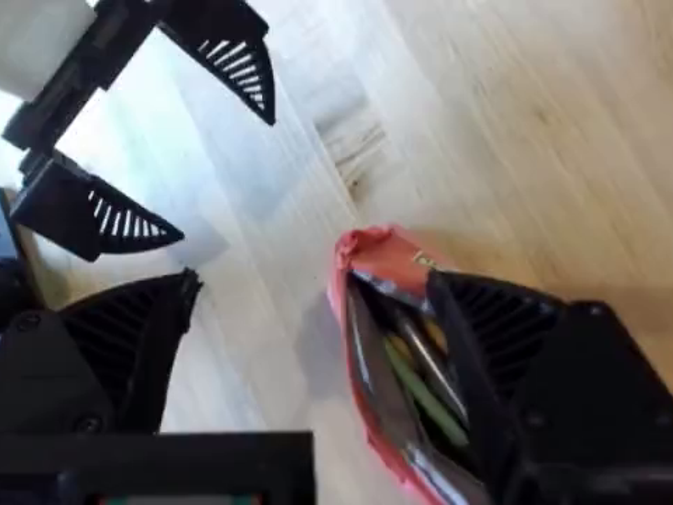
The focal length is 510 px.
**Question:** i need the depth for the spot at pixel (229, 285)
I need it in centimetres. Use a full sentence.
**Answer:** The distance between the lens and the spot at pixel (229, 285) is 41.3 cm.

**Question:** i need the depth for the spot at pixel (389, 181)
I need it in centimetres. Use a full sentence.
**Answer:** The distance between the lens and the spot at pixel (389, 181) is 39.1 cm.

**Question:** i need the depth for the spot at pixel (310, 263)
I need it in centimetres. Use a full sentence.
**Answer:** The distance between the lens and the spot at pixel (310, 263) is 40.0 cm.

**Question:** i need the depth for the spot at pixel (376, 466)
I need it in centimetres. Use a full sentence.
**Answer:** The distance between the lens and the spot at pixel (376, 466) is 38.0 cm.

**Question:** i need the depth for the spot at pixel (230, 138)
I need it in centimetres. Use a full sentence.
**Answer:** The distance between the lens and the spot at pixel (230, 138) is 42.1 cm.

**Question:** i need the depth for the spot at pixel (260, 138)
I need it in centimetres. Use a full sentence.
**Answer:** The distance between the lens and the spot at pixel (260, 138) is 41.5 cm.

